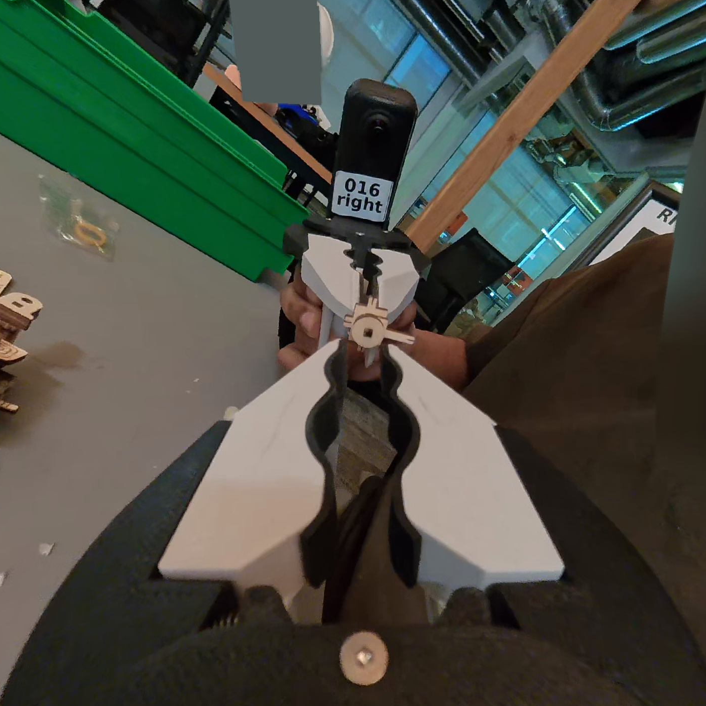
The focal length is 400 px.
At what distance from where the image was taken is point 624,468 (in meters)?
0.20

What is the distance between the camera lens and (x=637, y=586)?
57 mm

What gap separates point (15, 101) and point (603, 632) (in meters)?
0.48

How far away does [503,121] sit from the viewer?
98.78 inches

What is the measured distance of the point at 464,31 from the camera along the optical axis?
4.89m

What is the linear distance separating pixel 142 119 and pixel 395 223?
4910 mm

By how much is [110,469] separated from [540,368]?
28.7 cm

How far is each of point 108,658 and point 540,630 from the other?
0.06 metres

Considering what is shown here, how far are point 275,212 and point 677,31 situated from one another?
3.04 m

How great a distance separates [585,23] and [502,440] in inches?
123.17

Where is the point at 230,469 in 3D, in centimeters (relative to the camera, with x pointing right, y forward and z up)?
(-2.5, 8.2, -2.4)

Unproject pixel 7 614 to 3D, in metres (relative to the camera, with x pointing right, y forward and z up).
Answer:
(-0.108, 0.126, -0.083)

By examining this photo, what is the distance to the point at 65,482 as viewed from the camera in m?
0.17

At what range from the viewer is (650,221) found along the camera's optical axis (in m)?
0.69

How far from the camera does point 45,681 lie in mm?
50

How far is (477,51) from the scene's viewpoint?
4949 mm

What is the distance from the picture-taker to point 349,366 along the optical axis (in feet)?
0.97

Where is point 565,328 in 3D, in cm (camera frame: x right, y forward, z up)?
(17.0, 31.6, 1.7)
